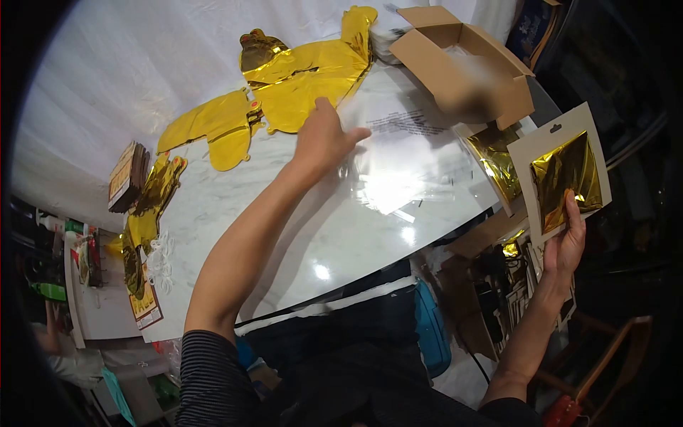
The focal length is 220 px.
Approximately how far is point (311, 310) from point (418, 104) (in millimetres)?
507

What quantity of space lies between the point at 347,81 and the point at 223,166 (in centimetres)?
32.2

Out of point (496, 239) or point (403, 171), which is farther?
point (496, 239)

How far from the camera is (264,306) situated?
0.327 meters

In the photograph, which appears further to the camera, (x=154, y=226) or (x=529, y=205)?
(x=154, y=226)

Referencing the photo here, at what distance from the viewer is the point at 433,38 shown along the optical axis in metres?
0.470

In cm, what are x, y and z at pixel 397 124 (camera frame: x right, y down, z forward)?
(9.7, -15.0, 37.6)

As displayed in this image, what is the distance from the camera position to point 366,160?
1.185 ft

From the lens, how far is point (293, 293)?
1.073ft

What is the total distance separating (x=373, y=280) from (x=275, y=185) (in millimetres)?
358

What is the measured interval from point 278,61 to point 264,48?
62 millimetres

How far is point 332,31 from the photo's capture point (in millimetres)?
478

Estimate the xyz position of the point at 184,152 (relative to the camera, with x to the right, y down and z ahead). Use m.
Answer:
(-0.426, -0.142, 0.451)

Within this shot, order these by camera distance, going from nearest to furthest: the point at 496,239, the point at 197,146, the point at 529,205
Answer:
the point at 529,205
the point at 197,146
the point at 496,239

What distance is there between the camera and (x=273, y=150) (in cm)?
40.0

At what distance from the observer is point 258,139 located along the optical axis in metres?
0.418

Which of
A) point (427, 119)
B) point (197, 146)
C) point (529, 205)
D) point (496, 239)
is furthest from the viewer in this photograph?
point (496, 239)

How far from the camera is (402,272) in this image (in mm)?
486

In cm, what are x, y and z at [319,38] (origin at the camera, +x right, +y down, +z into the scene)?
(-7.4, -47.9, 48.7)

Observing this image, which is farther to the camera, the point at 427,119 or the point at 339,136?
the point at 427,119

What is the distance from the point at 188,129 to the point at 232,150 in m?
0.235

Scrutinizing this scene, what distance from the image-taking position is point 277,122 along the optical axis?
412 mm

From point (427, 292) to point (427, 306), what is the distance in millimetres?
41
